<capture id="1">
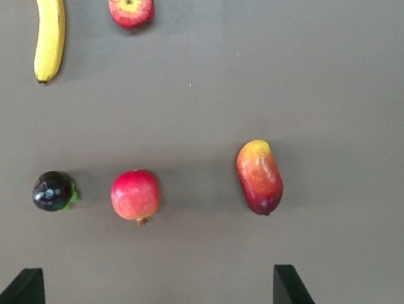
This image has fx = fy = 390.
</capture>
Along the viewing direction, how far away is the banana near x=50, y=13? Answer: 54.5 centimetres.
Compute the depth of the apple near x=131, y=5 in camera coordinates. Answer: 53.0 centimetres.
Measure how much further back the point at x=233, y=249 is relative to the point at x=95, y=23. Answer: 10.4 centimetres.
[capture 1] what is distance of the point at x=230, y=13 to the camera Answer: 59.5 centimetres.
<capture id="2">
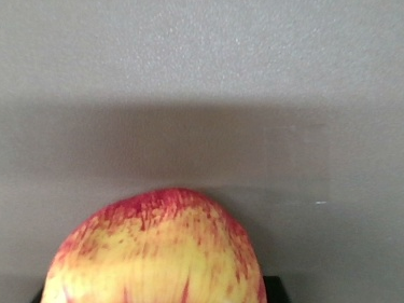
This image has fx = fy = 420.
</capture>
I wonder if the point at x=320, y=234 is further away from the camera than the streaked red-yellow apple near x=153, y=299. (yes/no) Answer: Yes.
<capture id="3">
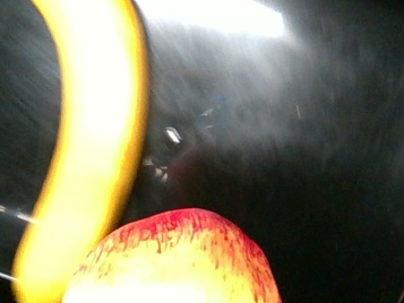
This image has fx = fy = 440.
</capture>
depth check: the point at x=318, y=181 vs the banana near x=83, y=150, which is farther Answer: The point at x=318, y=181.
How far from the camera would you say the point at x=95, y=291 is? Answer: 11.0 centimetres.
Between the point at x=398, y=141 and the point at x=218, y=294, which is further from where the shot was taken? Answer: The point at x=398, y=141.
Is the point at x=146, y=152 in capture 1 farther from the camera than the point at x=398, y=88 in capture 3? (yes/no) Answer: Yes.
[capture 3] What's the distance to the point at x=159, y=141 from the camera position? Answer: 23.6 centimetres.
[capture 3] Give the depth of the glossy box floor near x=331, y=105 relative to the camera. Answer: 22.9 centimetres.
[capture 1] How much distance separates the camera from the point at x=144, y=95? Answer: 61.6 centimetres.
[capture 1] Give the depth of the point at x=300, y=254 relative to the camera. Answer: 70.0 centimetres.
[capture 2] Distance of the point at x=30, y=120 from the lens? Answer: 15.1 centimetres.
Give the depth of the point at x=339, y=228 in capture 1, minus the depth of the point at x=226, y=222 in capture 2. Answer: 55.8 centimetres.
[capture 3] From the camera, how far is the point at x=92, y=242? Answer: 21.1 centimetres.
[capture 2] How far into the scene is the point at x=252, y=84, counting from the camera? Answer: 14.8 centimetres.
